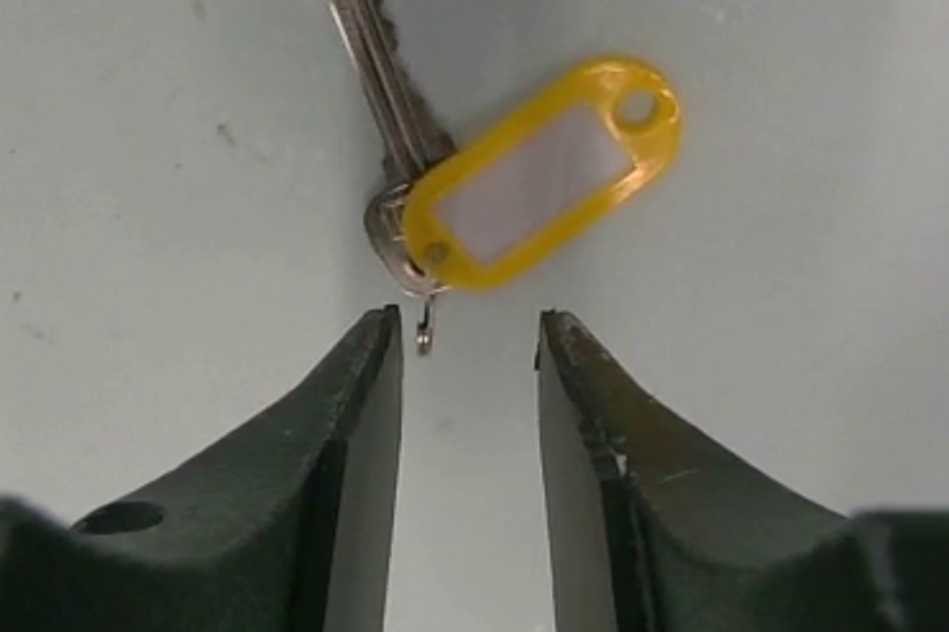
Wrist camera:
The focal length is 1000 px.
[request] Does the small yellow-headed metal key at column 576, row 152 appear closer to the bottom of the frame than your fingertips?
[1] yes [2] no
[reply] 2
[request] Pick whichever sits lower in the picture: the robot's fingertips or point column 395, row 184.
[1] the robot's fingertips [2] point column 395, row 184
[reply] 1
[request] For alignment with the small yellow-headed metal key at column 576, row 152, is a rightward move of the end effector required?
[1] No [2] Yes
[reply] 2
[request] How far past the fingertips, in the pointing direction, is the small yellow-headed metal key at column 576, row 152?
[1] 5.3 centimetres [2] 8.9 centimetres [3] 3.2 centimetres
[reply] 3
